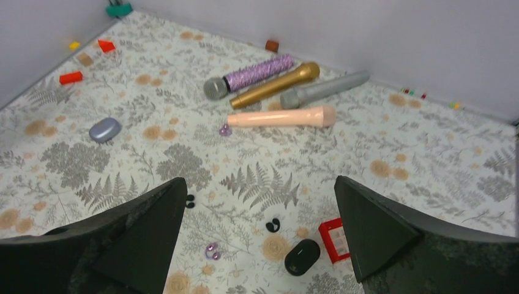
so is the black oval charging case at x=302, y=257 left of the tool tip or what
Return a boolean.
False
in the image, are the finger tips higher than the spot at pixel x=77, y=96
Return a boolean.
False.
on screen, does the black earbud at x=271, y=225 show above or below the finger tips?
Below.
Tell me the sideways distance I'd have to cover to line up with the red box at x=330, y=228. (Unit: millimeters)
Right 121 millimeters.
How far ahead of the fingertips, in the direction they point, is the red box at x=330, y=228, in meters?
0.111 meters.
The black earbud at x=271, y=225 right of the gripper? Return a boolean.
True
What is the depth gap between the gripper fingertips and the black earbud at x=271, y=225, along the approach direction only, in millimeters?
118 millimeters.
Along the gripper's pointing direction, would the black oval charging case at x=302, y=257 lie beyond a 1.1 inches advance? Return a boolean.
True
